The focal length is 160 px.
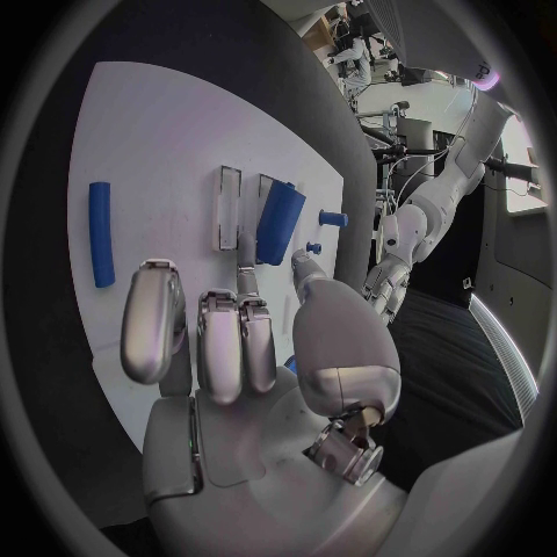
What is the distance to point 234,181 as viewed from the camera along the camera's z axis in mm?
116

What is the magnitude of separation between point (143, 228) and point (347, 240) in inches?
15.56

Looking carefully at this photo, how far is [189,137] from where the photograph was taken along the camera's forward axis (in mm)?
90

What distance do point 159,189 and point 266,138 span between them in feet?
0.370

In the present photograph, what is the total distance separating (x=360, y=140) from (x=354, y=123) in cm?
5.8

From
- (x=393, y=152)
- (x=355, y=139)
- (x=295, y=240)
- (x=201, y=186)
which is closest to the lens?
(x=201, y=186)

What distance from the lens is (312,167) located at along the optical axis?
20.3cm

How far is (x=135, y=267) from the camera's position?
0.275ft

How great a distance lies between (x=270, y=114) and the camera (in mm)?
138

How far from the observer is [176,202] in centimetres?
9.7

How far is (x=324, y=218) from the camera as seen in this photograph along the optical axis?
22.1 centimetres

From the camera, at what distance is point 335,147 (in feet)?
0.833

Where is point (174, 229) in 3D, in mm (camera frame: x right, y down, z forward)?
(-74, -29, 100)

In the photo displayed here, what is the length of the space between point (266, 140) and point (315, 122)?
12.4 centimetres

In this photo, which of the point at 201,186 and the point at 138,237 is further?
the point at 201,186

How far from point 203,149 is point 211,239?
0.200ft

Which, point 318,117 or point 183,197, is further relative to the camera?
point 318,117

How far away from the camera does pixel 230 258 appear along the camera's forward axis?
0.461 ft

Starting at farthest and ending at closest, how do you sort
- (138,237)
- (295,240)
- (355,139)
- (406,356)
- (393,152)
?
(406,356) > (393,152) > (355,139) > (295,240) > (138,237)

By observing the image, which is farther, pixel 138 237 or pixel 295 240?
pixel 295 240

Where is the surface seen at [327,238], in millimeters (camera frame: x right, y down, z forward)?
(95, -57, 266)

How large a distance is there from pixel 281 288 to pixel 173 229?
14.0 centimetres

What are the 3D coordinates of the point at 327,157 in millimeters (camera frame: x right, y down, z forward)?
(95, -173, 238)
